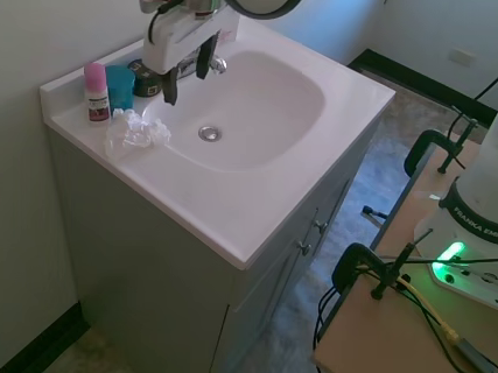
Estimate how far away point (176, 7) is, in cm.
60.7
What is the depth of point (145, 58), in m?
0.631
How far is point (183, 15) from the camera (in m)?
0.615
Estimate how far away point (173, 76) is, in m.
0.685
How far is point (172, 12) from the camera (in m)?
0.607
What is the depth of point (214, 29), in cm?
71.3
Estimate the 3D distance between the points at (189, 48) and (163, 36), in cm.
7.8
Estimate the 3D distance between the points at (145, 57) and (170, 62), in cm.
3.6
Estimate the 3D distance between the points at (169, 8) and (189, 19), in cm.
3.9
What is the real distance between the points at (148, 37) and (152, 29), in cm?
2.4
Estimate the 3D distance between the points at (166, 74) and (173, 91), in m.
0.035
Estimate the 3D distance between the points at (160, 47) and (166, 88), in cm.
11.9
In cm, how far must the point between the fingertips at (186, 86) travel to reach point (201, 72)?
4.0
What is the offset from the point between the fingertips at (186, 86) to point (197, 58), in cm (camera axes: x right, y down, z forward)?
1.9, -4.8, 0.4
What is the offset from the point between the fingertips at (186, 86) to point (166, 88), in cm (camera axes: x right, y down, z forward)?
-2.6, 0.8, -5.5
